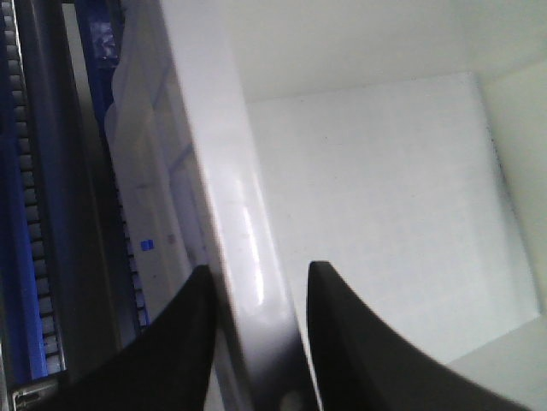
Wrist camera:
| larger camera distance point (232, 253) or point (373, 198) | point (373, 198) |
| point (413, 207) camera depth | 39 centimetres |
| sensor-to-point (349, 171) distance | 37 centimetres |
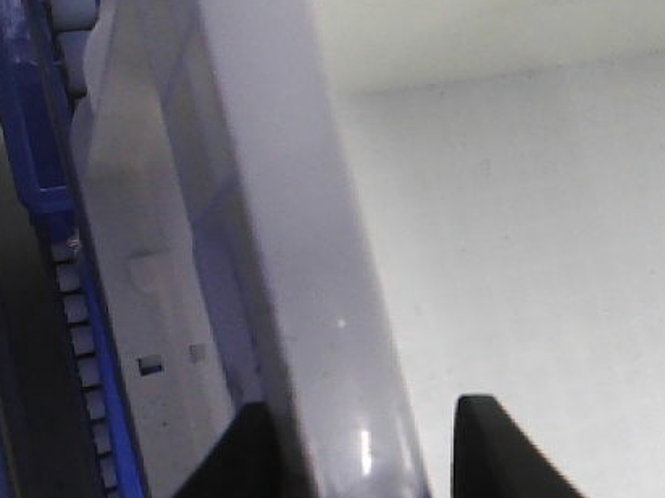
| larger camera distance point (604, 73) or point (239, 253) | point (604, 73) |
| point (359, 240) camera depth | 11 centimetres |
| sensor-to-point (380, 145) distance | 34 centimetres |
